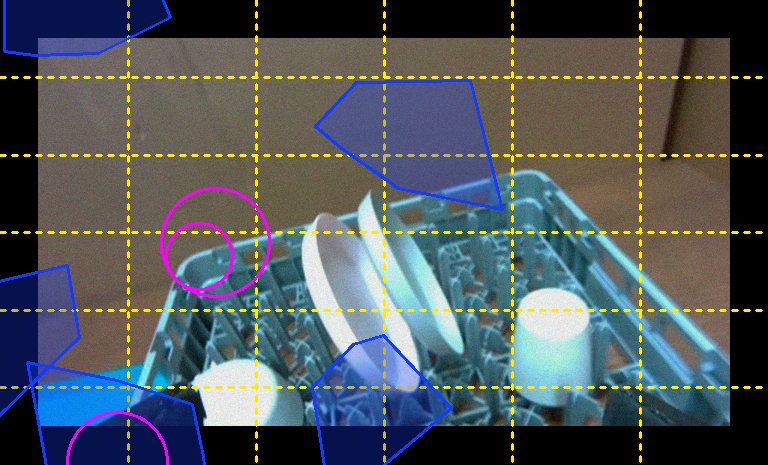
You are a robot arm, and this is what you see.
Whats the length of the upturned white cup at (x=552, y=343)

It measures roughly 10.6 centimeters.

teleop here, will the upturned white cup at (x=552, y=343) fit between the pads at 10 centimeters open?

yep

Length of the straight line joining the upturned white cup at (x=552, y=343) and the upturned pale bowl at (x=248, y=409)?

Roughly 26.0 centimeters in a straight line.

